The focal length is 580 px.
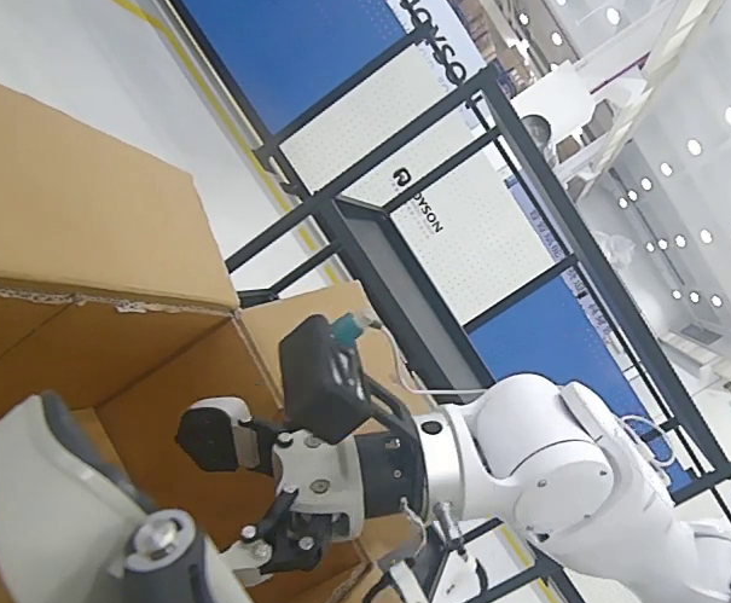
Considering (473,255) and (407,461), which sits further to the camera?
(473,255)

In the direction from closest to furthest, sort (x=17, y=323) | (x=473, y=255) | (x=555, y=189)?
(x=17, y=323), (x=555, y=189), (x=473, y=255)

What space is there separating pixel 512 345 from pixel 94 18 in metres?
2.30

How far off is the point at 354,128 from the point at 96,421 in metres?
2.89

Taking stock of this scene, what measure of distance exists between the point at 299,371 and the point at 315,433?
0.105ft

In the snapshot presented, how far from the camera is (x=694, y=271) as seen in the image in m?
5.71

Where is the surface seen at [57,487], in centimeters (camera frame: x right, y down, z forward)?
(-4.8, 2.9, 9.8)

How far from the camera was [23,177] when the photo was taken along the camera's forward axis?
0.35m

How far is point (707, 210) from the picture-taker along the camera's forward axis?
5510mm

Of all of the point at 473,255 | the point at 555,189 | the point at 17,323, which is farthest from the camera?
the point at 473,255

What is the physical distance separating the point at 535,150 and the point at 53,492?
91.8 cm

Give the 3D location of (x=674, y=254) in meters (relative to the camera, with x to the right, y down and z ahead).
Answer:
(3.257, -0.548, 5.758)

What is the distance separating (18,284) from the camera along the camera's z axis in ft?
1.05

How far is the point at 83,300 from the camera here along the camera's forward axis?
14.21 inches

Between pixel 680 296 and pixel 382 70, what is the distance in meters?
4.32

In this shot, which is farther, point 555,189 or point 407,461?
point 555,189

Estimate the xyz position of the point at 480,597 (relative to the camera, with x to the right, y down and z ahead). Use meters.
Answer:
(0.205, 0.555, 1.014)

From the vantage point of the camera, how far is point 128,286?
38.5 cm

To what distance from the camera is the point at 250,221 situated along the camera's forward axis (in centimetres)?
272.5

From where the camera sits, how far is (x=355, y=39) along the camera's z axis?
3155 millimetres

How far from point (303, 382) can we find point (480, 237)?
2828 mm

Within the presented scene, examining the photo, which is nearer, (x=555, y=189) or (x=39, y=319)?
(x=39, y=319)

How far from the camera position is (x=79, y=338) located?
15.71 inches
